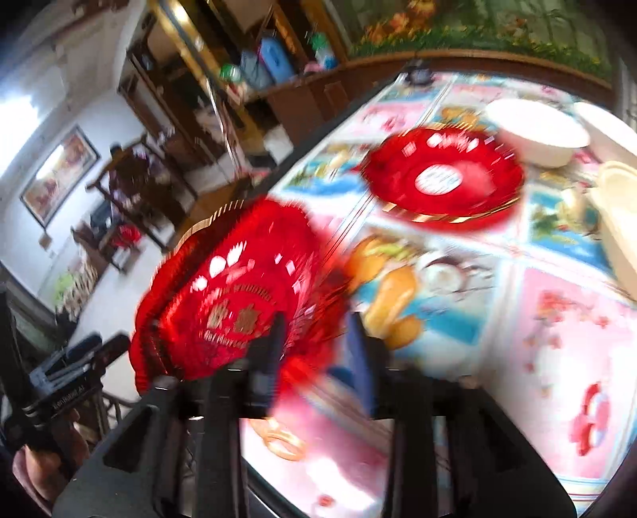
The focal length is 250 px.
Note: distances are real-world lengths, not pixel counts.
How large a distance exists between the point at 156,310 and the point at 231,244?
4.08 inches

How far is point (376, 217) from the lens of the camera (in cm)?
21.8

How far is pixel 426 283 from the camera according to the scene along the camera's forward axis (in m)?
0.159

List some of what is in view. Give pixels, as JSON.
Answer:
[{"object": "white oval bowl", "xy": [538, 136]}]

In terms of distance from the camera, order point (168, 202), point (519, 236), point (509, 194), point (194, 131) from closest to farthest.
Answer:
1. point (519, 236)
2. point (509, 194)
3. point (168, 202)
4. point (194, 131)

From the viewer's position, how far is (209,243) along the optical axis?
0.228m

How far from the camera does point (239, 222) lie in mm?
224

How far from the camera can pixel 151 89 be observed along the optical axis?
2.214 metres

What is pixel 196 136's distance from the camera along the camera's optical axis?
2964 millimetres

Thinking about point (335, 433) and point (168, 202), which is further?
point (168, 202)

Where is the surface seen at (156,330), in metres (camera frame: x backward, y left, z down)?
(-0.191, 0.151, 0.067)

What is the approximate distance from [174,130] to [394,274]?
4.149 metres

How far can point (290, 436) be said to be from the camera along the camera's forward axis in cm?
12.7

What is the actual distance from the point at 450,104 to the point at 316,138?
0.249 metres

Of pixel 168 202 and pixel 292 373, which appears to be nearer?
pixel 292 373

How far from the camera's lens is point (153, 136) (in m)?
3.382

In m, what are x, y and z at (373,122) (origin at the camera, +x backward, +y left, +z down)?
(-0.352, -0.096, -0.228)

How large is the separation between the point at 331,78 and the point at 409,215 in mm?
1384
